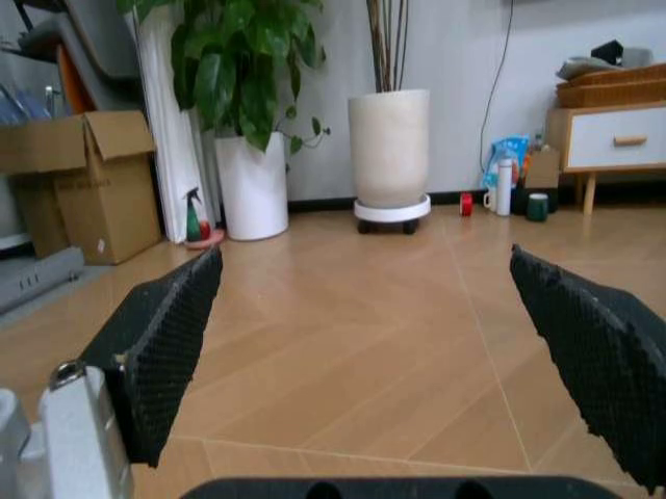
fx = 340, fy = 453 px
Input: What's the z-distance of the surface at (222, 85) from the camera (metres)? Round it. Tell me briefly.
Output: Around 1.5 metres.
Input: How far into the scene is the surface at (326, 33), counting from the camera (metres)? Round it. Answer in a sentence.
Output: It's roughly 2.0 metres from the lens.
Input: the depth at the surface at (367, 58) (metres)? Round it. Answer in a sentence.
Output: It's 2.0 metres away.
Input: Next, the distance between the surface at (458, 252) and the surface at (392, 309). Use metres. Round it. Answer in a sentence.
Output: My estimate is 0.5 metres.
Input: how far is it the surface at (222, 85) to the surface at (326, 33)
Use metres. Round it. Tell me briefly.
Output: Close to 0.8 metres.
